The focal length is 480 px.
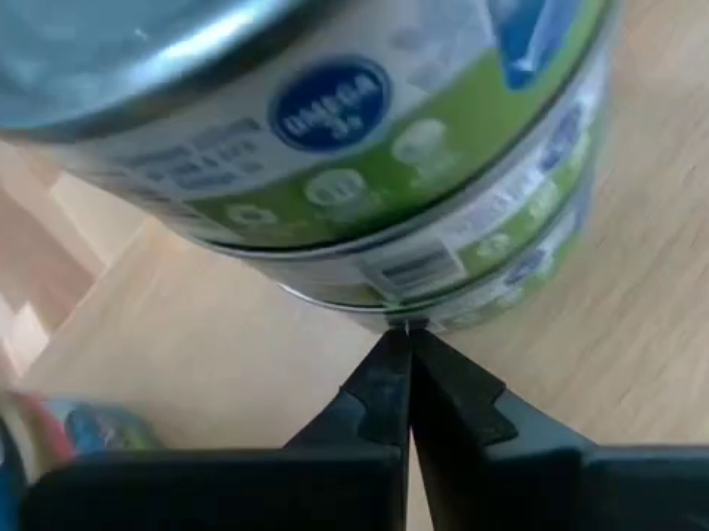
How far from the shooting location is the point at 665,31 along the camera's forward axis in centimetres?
12.2

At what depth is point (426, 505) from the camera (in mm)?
114

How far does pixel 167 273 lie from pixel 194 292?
14 millimetres

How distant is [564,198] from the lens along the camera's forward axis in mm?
84

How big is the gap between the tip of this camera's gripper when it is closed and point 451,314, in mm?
12

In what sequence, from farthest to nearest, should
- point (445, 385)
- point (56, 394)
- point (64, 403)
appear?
point (56, 394) > point (64, 403) > point (445, 385)

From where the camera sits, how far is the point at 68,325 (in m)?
0.173

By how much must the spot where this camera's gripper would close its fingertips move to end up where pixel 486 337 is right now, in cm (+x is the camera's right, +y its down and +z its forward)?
(1.9, -0.1, 0.7)

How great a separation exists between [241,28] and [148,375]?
0.454 ft

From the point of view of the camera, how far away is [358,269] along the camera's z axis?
0.251 feet

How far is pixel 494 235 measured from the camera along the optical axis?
0.077 m

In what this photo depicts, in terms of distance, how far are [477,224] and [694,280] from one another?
0.063m

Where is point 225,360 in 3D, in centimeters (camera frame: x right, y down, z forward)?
(-3.9, 2.9, 14.5)

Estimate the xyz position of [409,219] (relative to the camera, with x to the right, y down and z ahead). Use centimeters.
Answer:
(0.8, -0.6, 6.6)

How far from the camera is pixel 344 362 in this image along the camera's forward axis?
0.129 metres

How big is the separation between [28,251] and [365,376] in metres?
0.262

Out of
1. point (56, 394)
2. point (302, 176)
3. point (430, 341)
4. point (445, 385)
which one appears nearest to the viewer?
point (302, 176)

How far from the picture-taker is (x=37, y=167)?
0.287m

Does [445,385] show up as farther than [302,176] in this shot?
Yes

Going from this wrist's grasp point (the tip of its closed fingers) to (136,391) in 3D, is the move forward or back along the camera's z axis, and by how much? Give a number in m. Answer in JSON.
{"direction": "forward", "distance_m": 0.045}

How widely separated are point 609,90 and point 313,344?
0.104 metres

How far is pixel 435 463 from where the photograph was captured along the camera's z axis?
8.1 cm

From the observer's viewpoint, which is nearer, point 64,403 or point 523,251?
point 523,251

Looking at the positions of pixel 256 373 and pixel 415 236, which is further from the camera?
pixel 256 373

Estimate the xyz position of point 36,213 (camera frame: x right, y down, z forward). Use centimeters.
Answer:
(-18.0, -3.0, 27.4)

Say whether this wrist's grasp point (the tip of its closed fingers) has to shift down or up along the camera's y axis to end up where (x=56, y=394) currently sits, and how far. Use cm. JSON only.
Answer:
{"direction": "down", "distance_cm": 2.5}

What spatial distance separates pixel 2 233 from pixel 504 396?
311 mm
